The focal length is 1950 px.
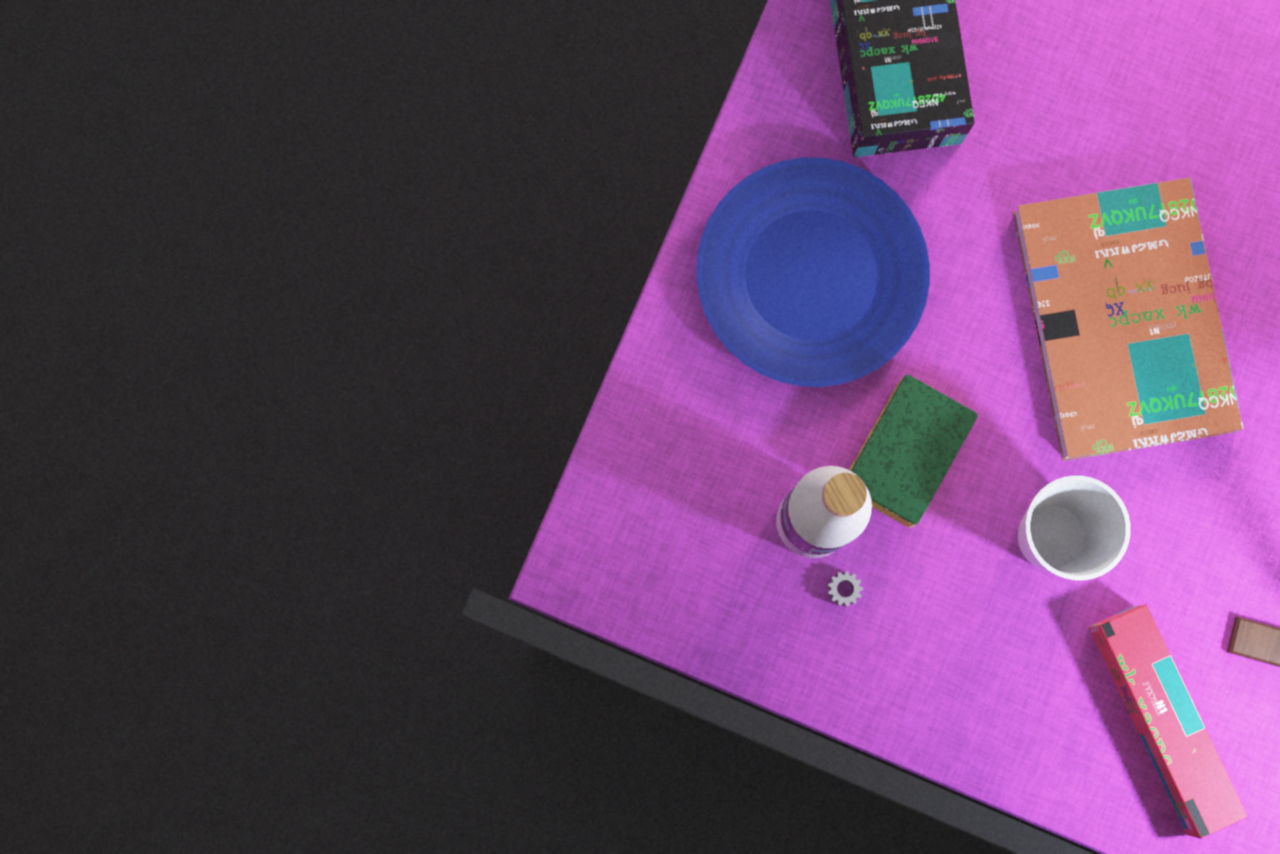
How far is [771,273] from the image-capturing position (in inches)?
63.77

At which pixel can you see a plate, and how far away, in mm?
(813, 272), 1620 mm

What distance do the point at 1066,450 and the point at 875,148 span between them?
0.293 metres

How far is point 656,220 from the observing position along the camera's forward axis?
8.446ft

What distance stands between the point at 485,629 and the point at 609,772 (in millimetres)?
241

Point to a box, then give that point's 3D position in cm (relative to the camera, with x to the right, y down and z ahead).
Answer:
(1168, 722), at (41.6, 23.3, 154.0)

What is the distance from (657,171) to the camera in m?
2.583

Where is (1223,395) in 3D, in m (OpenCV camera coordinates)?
(0.476, -0.026, 1.593)

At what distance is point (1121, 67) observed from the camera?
1.651 m

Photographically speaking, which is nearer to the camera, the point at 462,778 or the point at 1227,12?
the point at 1227,12

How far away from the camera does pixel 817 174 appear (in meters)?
1.620

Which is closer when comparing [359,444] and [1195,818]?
[1195,818]

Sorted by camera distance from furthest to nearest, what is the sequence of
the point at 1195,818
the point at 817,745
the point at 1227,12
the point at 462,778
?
the point at 462,778 → the point at 1227,12 → the point at 1195,818 → the point at 817,745

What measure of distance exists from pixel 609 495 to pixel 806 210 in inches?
11.37

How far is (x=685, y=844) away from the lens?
246.9 centimetres

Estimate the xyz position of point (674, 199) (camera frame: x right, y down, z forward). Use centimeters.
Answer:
(4.6, -30.0, 257.8)

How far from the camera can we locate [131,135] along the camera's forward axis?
2582mm

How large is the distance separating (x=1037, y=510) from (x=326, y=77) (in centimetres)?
135.2

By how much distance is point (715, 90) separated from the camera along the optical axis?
259.8 cm
